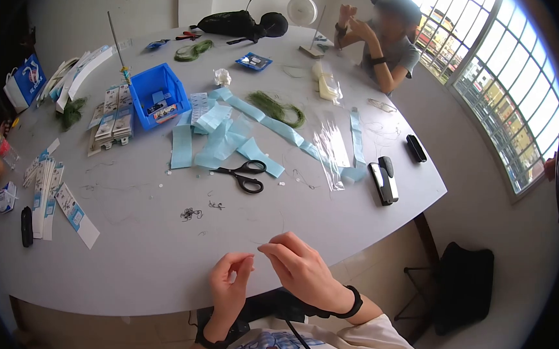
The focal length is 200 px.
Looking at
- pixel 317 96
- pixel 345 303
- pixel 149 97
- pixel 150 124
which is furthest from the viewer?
pixel 317 96

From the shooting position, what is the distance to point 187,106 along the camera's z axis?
41.8 cm

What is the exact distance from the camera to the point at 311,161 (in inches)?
18.10

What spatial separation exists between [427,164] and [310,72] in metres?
0.574

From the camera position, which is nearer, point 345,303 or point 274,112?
point 345,303

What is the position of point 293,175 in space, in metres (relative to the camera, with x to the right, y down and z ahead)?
(0.031, 0.002, 0.432)

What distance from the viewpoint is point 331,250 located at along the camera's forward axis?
1.190 ft

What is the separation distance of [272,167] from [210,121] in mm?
174

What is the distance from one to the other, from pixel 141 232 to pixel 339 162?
1.539 ft

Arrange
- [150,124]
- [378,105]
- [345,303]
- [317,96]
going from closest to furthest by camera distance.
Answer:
[345,303], [150,124], [317,96], [378,105]

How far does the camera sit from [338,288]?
0.240 m

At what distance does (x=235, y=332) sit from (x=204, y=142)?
1.337 feet

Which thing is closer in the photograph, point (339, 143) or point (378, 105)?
point (339, 143)

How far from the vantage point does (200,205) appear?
351mm

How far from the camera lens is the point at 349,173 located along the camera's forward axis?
18.57 inches

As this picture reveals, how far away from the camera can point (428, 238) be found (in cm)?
129.6

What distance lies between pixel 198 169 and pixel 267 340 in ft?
1.176

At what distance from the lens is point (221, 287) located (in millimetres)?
240

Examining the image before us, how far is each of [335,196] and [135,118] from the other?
0.540m

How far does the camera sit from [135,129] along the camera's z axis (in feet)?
1.300

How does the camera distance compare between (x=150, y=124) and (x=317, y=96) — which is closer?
(x=150, y=124)

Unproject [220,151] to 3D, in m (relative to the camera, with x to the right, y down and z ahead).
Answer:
(-0.123, -0.048, 0.401)

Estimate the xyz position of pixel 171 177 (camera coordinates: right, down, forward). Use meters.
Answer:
(-0.221, 0.005, 0.361)
